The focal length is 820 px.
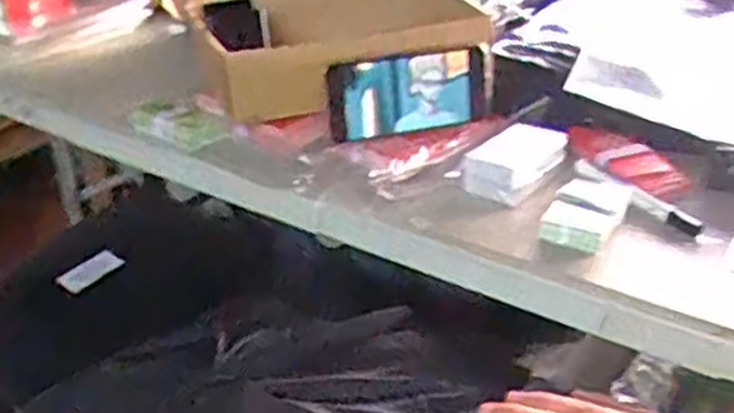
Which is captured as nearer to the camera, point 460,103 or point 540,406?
point 540,406

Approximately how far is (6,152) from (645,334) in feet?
4.411

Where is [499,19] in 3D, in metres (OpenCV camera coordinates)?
(0.167, -0.236, 1.037)

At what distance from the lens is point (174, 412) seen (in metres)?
0.546

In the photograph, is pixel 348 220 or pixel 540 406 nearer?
pixel 540 406

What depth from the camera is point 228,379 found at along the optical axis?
0.579 metres

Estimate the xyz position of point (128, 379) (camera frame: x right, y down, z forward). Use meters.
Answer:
(-0.167, 0.122, 0.582)

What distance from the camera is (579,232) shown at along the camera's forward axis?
2.181 feet

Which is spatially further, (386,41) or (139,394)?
(386,41)

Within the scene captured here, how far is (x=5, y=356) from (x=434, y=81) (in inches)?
41.82

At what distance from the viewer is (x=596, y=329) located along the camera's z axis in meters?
0.622

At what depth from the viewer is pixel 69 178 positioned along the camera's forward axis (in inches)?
55.59

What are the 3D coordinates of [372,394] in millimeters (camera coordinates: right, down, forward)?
(4, 132, 575)

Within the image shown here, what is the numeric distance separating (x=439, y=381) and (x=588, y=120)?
327 millimetres

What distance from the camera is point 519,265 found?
0.646m

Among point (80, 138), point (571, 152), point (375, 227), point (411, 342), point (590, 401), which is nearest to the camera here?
point (590, 401)

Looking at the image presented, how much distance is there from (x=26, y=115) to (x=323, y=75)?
0.434 metres

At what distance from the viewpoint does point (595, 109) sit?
78.4 cm

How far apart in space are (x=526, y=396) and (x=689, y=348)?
12.4 centimetres

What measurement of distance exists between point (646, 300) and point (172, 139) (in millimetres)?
497

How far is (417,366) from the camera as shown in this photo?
59.0cm

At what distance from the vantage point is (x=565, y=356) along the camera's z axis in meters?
0.976

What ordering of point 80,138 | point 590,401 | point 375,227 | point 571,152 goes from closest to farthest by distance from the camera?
point 590,401 → point 375,227 → point 571,152 → point 80,138
